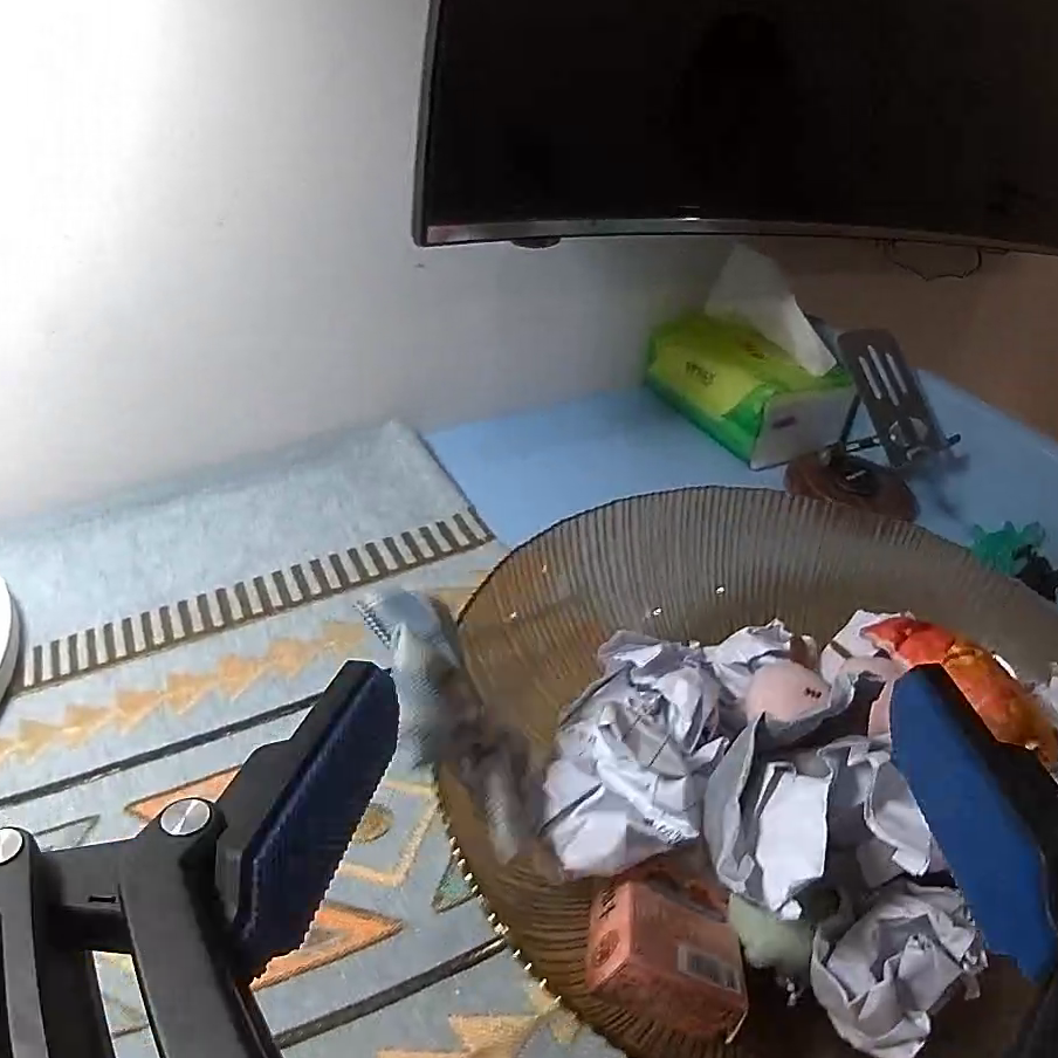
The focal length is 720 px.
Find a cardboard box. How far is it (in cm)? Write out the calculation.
Position in the image: (719, 373)
Edges: (648, 350), (837, 436)
Size in pixels = √((837 − 648)² + (436 − 350)²) = 208 px
True size ≈ 15.5 cm
Depth = focal length × true size ÷ size in pixels = 720 × 15.5 ÷ 208 = 53.7 cm
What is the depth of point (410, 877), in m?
0.212
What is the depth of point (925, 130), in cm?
45.5
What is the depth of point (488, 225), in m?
0.304
